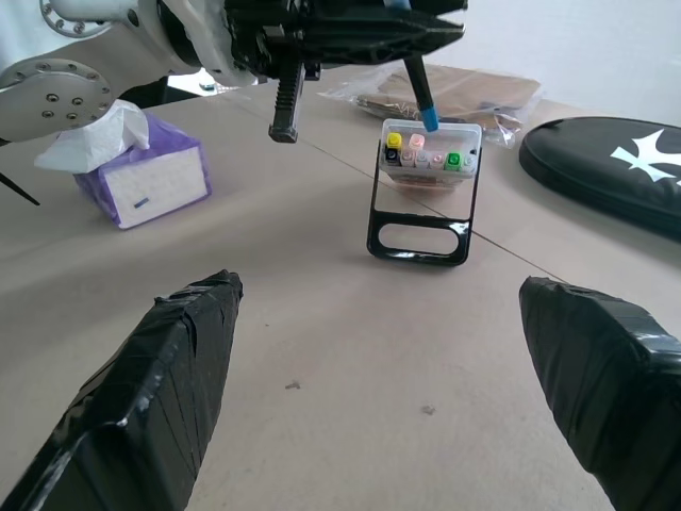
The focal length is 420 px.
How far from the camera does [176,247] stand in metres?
0.328

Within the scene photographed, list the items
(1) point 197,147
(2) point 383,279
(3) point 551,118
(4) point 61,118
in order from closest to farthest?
(4) point 61,118, (2) point 383,279, (1) point 197,147, (3) point 551,118

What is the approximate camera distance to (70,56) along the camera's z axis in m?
0.213

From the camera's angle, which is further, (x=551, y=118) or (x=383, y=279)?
(x=551, y=118)

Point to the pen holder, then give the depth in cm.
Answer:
[420,198], 37.6 cm

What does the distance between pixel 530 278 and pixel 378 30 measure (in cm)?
14.5

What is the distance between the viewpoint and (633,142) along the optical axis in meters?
0.430

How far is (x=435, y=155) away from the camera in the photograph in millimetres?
312

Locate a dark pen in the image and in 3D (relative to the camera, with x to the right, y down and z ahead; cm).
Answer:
(418, 87), at (4.5, -9.2, 22.8)

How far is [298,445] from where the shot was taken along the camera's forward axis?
0.199m

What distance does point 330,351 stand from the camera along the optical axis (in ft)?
0.800

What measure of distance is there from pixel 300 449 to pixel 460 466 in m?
0.075

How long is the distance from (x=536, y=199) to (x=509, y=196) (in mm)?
26

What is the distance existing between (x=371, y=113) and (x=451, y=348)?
397 mm

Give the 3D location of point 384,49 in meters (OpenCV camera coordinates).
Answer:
(0.023, -0.098, 0.198)

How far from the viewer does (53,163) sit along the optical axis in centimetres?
32.1

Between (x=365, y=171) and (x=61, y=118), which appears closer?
(x=61, y=118)

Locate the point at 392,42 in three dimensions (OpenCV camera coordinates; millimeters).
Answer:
(26, -100, 194)

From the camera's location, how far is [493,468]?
0.625 feet
